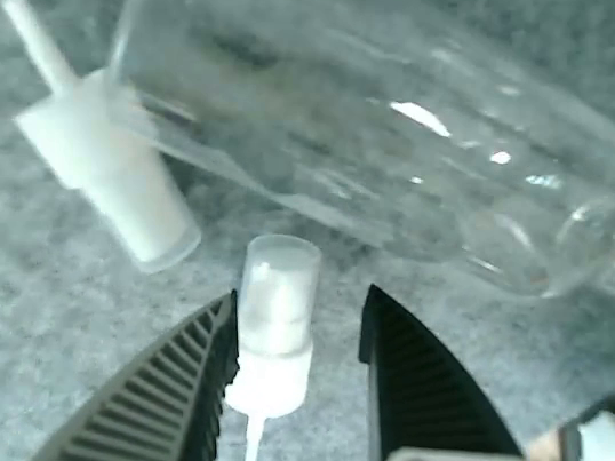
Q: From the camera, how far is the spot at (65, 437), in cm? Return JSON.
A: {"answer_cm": 8.3}
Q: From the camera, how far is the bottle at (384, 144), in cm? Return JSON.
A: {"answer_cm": 12.5}
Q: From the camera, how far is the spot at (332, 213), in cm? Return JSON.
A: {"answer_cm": 13.2}
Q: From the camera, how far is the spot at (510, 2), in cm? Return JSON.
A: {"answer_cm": 11.6}
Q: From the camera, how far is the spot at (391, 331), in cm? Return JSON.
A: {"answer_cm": 11.5}
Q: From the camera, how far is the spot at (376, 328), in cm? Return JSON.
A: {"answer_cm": 11.6}
